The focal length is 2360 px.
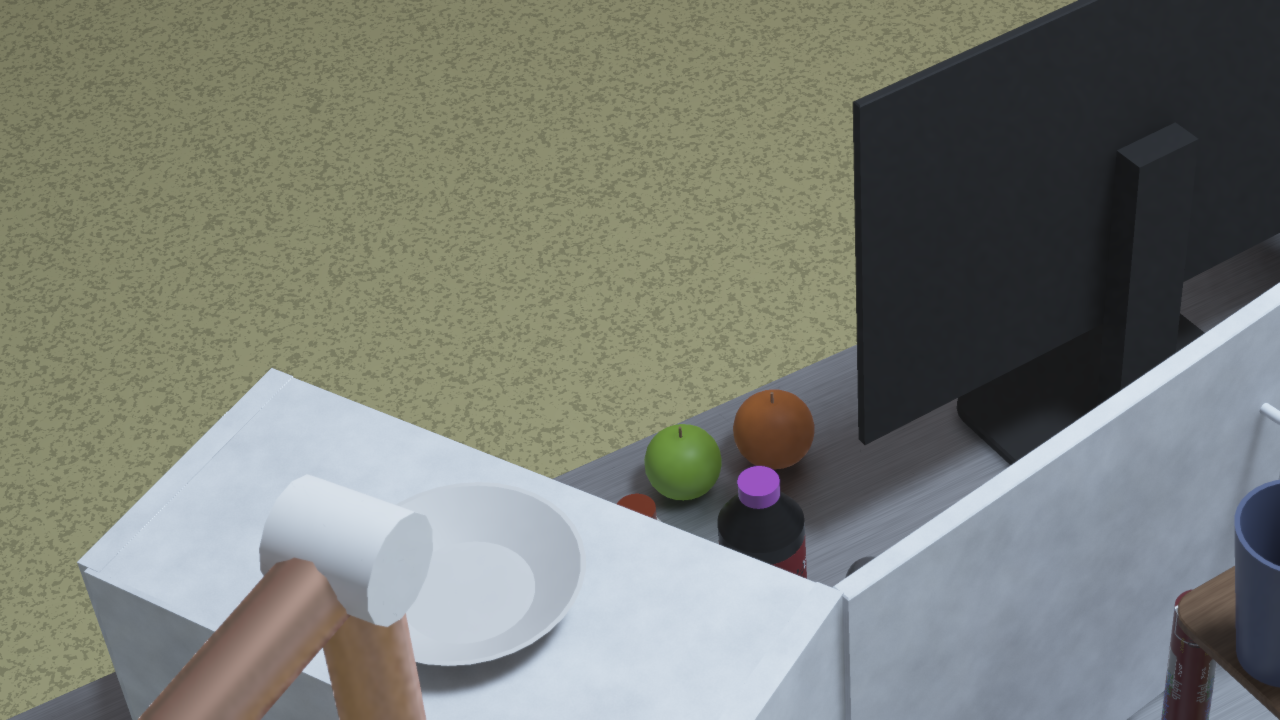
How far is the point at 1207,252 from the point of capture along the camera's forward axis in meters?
1.84

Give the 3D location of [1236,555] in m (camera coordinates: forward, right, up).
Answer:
(1.305, 0.330, -0.108)

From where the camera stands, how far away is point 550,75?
3.90 meters

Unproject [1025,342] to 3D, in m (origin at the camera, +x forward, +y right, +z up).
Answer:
(1.780, 0.291, 0.013)

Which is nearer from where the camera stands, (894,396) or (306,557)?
(306,557)

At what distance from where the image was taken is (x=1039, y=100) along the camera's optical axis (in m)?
1.63

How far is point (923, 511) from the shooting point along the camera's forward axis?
1.84 m

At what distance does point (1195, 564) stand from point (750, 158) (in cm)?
214.0

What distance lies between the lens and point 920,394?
1746 mm

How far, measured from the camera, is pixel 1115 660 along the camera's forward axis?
161.3 cm

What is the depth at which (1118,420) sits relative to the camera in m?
1.44

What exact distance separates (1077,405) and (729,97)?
1984 millimetres

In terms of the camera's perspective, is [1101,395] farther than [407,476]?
Yes

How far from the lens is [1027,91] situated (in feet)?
5.30

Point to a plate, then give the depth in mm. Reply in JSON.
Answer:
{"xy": [492, 572], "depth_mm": 1375}

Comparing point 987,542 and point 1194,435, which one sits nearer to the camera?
point 987,542

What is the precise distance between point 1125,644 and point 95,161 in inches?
101.27

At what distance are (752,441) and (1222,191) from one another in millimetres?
409
